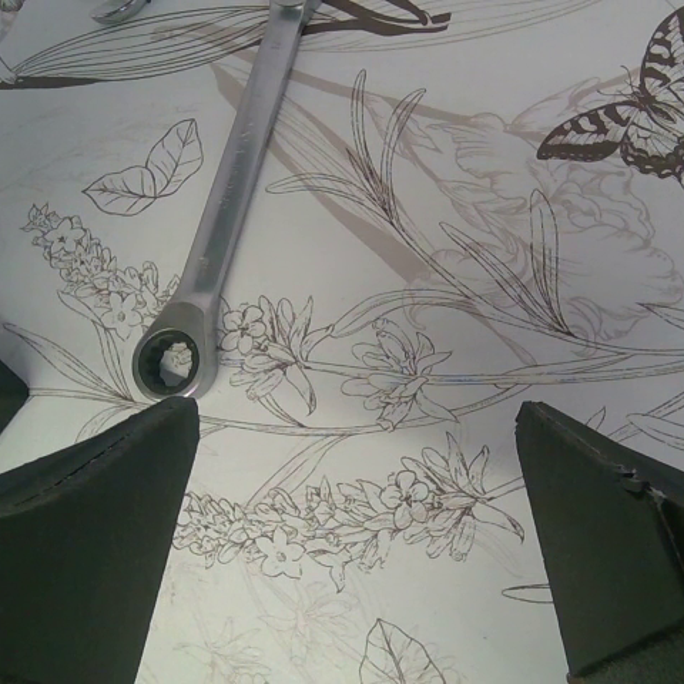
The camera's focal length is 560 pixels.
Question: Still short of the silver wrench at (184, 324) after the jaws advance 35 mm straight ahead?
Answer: yes

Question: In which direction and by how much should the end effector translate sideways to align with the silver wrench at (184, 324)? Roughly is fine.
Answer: left: 72 mm

